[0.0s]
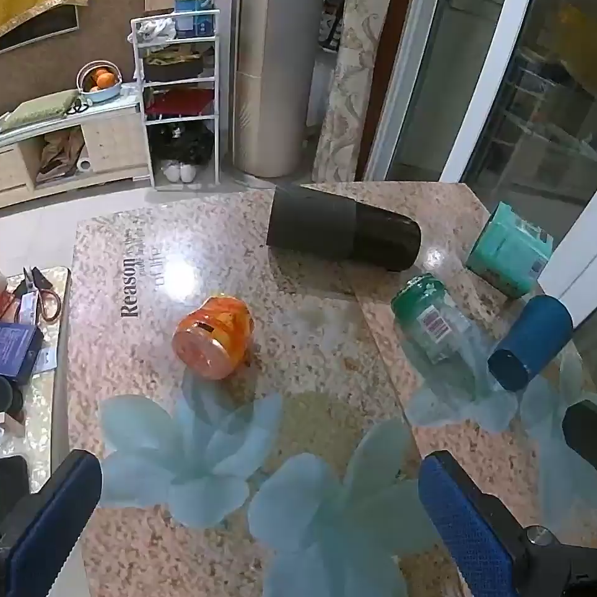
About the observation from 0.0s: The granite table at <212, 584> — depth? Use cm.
27.2
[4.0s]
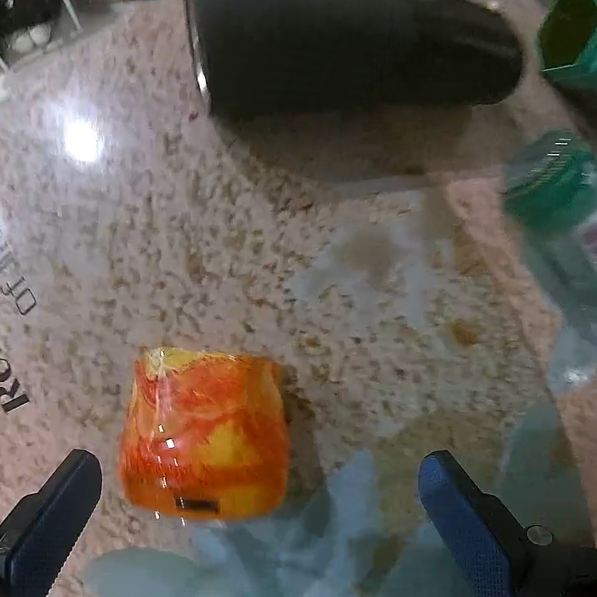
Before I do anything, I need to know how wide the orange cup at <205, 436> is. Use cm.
5.9
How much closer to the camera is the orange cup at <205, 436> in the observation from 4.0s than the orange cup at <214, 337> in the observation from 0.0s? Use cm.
20.2
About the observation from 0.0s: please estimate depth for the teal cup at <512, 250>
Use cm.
39.1
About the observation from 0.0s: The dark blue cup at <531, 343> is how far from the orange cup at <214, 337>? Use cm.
33.8
